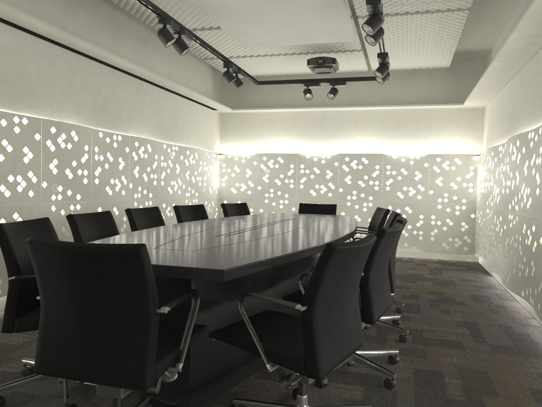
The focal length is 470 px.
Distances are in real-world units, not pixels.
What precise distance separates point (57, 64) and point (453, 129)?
483 cm

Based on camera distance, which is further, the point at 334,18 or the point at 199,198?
the point at 199,198

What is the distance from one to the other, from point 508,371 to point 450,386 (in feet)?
1.41

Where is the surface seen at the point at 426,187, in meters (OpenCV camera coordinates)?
(2.07, -0.21, 6.22)

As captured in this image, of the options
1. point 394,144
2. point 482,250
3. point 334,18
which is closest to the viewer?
point 334,18

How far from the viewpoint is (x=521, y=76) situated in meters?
4.16

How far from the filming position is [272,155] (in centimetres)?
677

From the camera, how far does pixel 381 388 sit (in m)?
2.19

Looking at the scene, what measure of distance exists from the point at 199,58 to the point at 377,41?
381cm

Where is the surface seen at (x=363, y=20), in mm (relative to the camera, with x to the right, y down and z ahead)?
(860, -1702, 4368)

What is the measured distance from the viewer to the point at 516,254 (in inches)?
151

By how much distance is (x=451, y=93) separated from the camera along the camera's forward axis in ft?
20.5

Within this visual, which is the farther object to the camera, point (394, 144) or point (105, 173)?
point (394, 144)

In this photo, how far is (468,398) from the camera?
211 cm

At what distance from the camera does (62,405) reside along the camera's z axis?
1.96m

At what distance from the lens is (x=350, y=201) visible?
6521 mm

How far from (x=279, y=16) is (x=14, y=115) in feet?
6.66

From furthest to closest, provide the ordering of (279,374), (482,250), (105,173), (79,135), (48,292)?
(482,250), (105,173), (79,135), (279,374), (48,292)

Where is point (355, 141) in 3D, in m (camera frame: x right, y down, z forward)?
(1.19, -0.87, 6.60)

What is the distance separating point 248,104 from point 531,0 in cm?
400

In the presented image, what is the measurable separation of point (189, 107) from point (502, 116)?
3.71 m

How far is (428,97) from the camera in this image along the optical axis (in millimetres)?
6316

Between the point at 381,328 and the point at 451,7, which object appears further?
the point at 451,7
